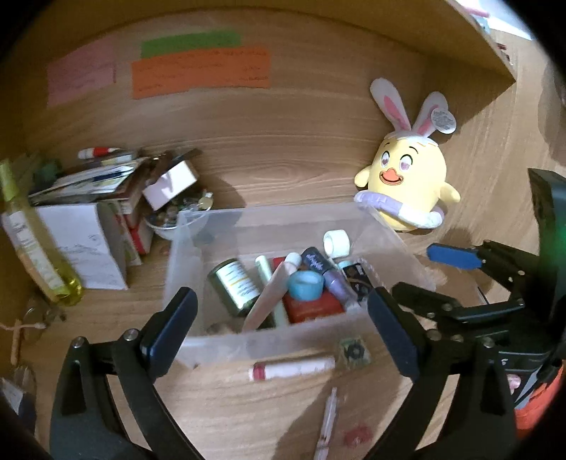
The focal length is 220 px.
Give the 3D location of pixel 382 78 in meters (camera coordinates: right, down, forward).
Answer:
(0.174, -0.263, 0.284)

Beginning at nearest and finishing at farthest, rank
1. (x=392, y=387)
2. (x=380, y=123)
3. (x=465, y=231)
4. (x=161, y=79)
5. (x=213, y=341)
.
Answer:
(x=213, y=341), (x=392, y=387), (x=161, y=79), (x=465, y=231), (x=380, y=123)

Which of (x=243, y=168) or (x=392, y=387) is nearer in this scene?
(x=392, y=387)

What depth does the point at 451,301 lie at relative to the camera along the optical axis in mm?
102

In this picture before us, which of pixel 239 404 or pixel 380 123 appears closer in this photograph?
pixel 239 404

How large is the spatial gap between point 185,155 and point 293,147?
0.180m

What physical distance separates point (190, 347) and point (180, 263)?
92 mm

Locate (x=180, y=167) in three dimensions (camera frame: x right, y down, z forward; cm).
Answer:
(-13.3, -8.0, 25.2)

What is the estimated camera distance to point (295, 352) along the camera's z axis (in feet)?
0.656

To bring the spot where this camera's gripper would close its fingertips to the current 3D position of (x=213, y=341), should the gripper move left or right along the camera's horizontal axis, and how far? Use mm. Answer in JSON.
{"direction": "left", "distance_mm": 49}

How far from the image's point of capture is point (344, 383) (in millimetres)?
173

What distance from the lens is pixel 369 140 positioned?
1.258ft

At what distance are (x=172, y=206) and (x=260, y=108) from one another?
196 mm

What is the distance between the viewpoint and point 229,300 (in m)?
0.199

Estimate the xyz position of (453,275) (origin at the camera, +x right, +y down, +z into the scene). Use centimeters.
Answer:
(29.8, 8.2, 28.9)

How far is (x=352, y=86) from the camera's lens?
304mm

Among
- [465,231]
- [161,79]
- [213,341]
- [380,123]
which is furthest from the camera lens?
[380,123]

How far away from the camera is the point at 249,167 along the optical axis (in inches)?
13.95

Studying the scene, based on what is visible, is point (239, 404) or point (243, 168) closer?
point (239, 404)

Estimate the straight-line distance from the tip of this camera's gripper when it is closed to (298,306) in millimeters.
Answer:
98

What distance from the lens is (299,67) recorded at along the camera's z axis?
0.877 ft

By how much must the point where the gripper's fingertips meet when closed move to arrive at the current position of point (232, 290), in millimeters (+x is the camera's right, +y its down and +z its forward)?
(-49, 24, 69)

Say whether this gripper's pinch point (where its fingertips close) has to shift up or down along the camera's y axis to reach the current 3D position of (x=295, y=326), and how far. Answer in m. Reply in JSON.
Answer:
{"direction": "down", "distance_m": 0.037}

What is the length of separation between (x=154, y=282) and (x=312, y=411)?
0.801ft

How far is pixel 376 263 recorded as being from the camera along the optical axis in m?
0.286

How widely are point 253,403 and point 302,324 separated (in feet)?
0.330

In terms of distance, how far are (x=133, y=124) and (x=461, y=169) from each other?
0.555 m
